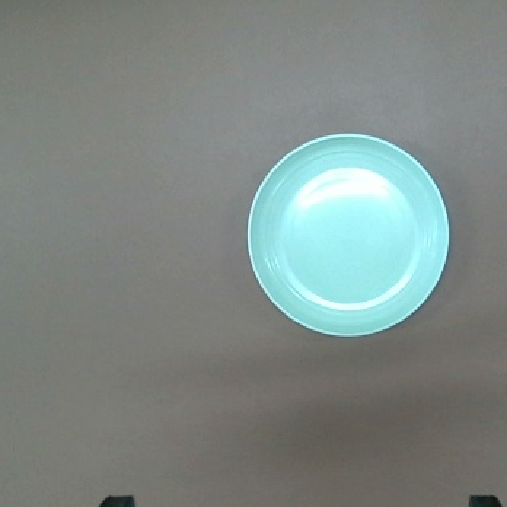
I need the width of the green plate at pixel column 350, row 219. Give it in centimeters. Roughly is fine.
20 cm
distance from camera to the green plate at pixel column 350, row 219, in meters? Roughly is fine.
0.57 m
